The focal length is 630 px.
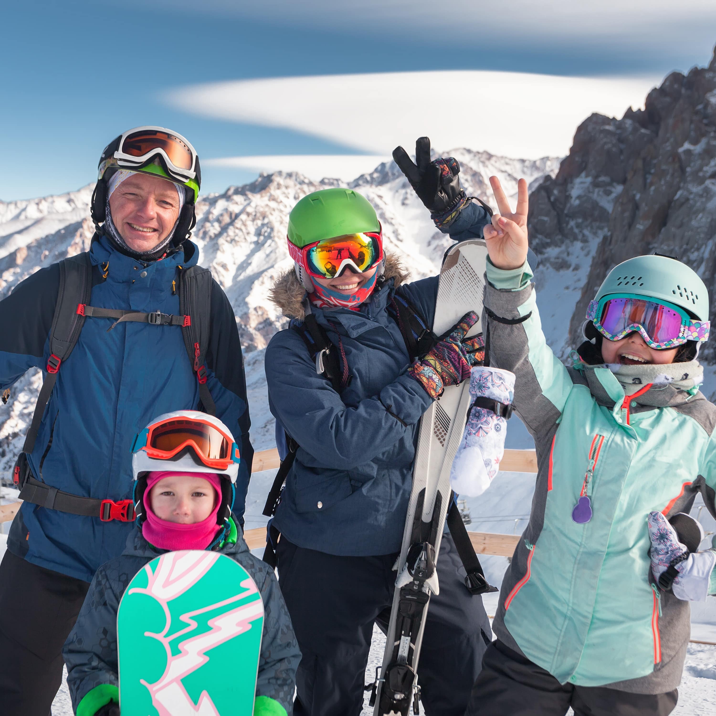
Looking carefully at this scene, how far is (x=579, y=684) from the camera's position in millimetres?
2121

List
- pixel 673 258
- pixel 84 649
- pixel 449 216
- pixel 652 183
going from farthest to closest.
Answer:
pixel 652 183 > pixel 449 216 > pixel 673 258 > pixel 84 649

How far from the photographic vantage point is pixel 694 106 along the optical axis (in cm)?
5484

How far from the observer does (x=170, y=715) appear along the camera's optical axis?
1.87 metres

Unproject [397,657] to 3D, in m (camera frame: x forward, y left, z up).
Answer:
(2.48, -0.16, -1.19)

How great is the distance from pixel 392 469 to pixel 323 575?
0.50m

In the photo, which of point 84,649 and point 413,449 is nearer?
point 84,649

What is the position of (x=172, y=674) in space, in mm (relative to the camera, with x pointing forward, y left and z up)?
(1897, 562, -961)

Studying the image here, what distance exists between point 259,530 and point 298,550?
125 inches

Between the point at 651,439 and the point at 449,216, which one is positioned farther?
the point at 449,216

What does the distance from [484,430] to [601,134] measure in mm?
77652

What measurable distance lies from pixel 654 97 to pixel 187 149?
71036mm

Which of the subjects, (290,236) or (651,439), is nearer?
(651,439)

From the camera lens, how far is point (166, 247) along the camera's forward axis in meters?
2.82

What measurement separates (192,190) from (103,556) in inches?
65.3

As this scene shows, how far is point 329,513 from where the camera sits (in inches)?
97.9

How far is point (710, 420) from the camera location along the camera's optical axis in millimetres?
2213

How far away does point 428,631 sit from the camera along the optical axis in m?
2.55

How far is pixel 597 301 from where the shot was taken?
2391mm

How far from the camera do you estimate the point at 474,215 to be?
9.74 feet

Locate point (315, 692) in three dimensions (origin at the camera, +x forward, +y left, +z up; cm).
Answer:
(246, 17, -132)

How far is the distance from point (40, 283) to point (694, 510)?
1888 centimetres

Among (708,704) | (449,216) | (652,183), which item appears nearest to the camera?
(449,216)
